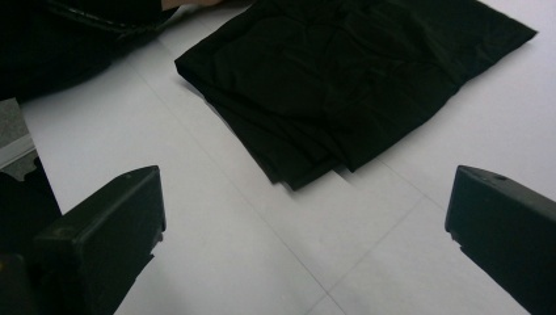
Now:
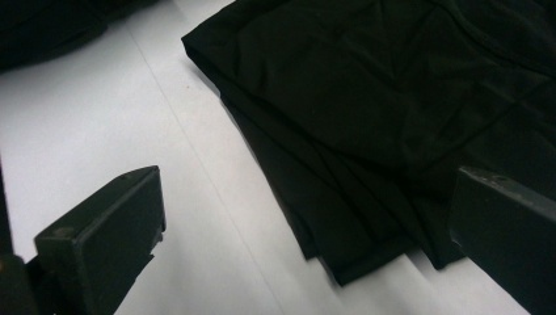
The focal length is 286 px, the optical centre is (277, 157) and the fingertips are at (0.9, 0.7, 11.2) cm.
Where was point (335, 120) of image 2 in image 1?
[282, 99]
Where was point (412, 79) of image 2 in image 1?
[329, 72]
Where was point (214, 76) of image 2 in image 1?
[199, 85]
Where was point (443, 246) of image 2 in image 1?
[354, 157]
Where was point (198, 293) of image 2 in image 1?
[203, 216]
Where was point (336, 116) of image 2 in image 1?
[283, 97]
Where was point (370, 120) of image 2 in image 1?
[304, 96]
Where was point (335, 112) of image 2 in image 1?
[282, 95]
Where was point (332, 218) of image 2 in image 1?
[286, 155]
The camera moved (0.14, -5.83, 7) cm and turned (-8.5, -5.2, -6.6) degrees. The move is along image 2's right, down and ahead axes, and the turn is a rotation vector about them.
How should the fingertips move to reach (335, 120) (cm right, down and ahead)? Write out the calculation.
Same point in image 1: (282, 99)
Lens distortion: small
With the camera's turn undone = (282, 99) rotated by (8.5, 5.2, 6.6) degrees = (318, 55)
Shift in y = 55 - 120 = -65 px
Pixels from centre = 55 - 157 = -102 px
Depth = (focal length * move down - pixels from centre * move ahead) / shift = (286 * (-5.83) - (-102) * 7) / (-65) = (-1667.38 - (-714)) / (-65) = -953.38 / (-65) = 14.7 cm
Right of the camera = (x - centre x) * depth / focal length = (335 - 277) * 14.7 / 286 = 3.0 cm
Down from the camera = (y - centre y) * depth / focal length = (120 - 157) * 14.7 / 286 = -1.9 cm
Offset = (right, down, depth) - fingertips = (3.0, -1.9, 14.7) - (0.9, 0.7, 11.2) = (2.1, -2.6, 3.5) cm
Between the fingers? no
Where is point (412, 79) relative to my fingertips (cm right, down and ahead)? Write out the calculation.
Same point in image 1: (329, 72)
Lens distortion: small
With the camera's turn undone = (329, 72) rotated by (8.5, 5.2, 6.6) degrees = (373, 30)
Shift in y = 30 - 79 = -49 px
Pixels from centre = 30 - 157 = -127 px
Depth = (focal length * move down - pixels from centre * move ahead) / shift = (286 * (-5.83) - (-127) * 7) / (-49) = (-1667.38 - (-889)) / (-49) = -778.38 / (-49) = 15.9 cm
Right of the camera = (x - centre x) * depth / focal length = (412 - 277) * 15.9 / 286 = 7.5 cm
Down from the camera = (y - centre y) * depth / focal length = (79 - 157) * 15.9 / 286 = -4.3 cm
Offset = (right, down, depth) - fingertips = (7.5, -4.3, 15.9) - (0.9, 0.7, 11.2) = (6.6, -5.0, 4.7) cm
Between the fingers? no
